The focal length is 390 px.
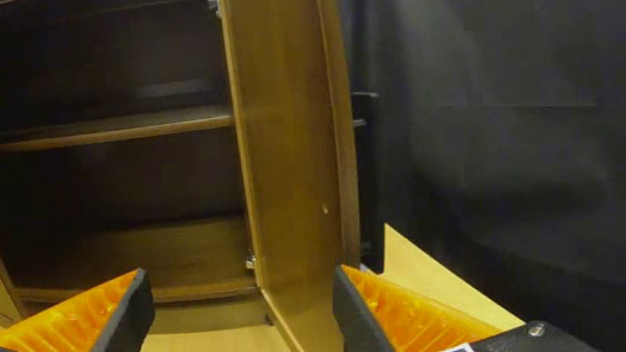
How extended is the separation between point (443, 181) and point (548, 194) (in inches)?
13.49

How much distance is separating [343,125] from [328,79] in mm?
29

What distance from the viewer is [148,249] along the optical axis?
669mm

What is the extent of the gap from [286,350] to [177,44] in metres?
0.681

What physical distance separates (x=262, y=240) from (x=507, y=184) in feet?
1.921

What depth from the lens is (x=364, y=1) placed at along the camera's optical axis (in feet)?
3.711

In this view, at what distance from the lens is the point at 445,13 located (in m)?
0.843

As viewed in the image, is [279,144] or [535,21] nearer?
[279,144]

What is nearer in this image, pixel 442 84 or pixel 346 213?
pixel 346 213

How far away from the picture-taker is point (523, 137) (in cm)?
71.8

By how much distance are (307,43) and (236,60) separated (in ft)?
0.764

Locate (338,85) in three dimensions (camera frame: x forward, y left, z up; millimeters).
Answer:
(193, -14, 53)

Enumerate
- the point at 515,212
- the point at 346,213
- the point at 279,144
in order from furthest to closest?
the point at 515,212 > the point at 279,144 > the point at 346,213

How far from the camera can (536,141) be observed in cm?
68.9

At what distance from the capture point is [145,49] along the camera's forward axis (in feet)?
2.232

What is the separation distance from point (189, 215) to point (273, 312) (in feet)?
1.383

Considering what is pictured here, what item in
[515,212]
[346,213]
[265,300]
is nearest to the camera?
[346,213]

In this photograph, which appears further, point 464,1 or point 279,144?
point 464,1

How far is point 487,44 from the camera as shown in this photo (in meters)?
0.750

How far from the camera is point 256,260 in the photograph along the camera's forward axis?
0.529 metres

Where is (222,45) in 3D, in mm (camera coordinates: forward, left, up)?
(440, 112, 186)

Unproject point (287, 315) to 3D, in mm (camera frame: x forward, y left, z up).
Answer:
(426, 22, -191)

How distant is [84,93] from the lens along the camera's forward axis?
0.685 metres
